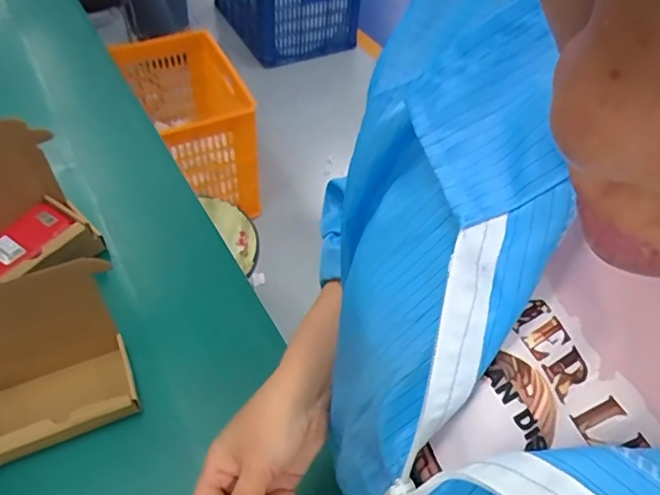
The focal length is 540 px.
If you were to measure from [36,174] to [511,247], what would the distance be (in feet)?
2.109

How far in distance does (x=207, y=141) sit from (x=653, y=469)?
63.05 inches

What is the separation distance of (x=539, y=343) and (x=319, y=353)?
0.201 meters

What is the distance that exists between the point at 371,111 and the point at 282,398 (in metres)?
0.198

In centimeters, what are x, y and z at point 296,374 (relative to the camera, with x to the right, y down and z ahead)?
(-2.3, 8.7, 37.2)

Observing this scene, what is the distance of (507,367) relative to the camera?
205mm

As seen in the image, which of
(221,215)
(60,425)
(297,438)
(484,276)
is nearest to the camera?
(484,276)

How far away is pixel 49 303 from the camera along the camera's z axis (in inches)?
19.80

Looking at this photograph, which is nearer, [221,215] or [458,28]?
[458,28]

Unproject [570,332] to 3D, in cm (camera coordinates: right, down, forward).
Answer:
(8.4, 3.0, 19.2)

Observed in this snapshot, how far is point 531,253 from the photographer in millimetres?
188

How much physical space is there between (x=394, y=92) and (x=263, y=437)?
229 mm

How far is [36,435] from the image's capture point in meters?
0.479

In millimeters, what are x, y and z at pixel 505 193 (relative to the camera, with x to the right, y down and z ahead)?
(63, -19, 196)

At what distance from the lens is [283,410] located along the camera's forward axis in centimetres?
35.8

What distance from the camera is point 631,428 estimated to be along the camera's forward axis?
0.571ft

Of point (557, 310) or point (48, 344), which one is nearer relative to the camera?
point (557, 310)

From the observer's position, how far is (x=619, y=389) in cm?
17.6

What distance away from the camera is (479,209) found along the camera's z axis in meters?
0.200

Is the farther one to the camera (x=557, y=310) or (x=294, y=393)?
(x=294, y=393)

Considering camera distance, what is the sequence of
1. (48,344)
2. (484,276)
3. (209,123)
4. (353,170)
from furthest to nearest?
1. (209,123)
2. (48,344)
3. (353,170)
4. (484,276)

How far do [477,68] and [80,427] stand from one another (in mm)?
462

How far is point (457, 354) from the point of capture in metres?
0.203
